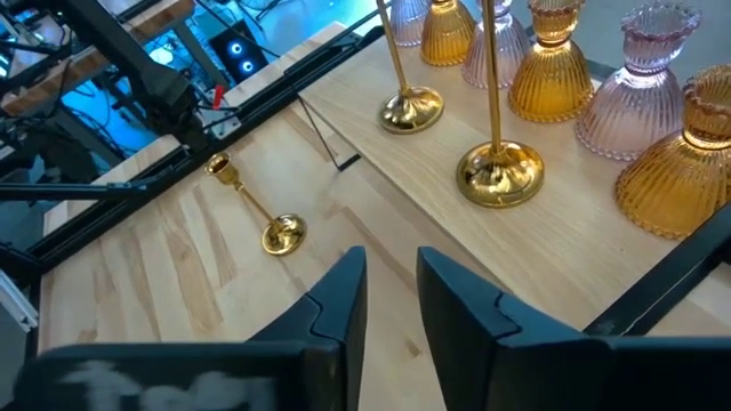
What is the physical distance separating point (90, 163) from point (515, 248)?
75.24 inches

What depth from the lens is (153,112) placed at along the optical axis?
60.3 cm

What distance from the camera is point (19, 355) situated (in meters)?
0.546

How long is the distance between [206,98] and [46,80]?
3.305ft

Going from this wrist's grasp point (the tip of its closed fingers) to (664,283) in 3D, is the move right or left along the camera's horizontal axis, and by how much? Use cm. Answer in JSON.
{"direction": "right", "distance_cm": 14.5}

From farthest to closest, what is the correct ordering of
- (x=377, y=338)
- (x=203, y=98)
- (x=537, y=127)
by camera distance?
(x=203, y=98) > (x=377, y=338) > (x=537, y=127)

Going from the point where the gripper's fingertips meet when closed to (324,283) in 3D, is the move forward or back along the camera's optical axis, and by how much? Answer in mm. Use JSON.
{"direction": "back", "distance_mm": 29}

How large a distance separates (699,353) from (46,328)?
0.772 metres

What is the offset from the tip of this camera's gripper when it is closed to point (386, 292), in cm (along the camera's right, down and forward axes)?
(1.6, 8.5, 32.0)

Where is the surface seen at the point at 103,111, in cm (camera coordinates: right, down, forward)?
(-154.7, -54.7, 217.7)

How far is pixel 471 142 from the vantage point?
330 mm

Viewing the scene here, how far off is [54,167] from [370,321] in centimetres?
181.9

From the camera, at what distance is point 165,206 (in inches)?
26.05

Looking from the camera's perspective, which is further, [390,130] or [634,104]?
[390,130]

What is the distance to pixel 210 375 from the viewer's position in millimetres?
33

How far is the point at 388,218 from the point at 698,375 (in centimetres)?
45.6

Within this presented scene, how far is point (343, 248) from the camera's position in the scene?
0.486 m

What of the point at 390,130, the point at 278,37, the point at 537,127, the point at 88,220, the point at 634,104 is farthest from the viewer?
the point at 278,37

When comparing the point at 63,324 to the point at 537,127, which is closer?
the point at 537,127

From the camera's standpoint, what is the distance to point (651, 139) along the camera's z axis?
0.258 metres

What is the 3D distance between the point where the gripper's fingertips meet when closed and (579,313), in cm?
17.3

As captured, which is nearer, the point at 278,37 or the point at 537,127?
the point at 537,127

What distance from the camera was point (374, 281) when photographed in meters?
0.444

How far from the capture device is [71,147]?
1550 mm

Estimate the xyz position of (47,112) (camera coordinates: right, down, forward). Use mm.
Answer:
(-1181, -340, 1367)

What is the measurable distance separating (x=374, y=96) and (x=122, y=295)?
0.482m

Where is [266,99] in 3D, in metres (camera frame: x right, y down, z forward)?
(-0.194, -0.207, 0.737)
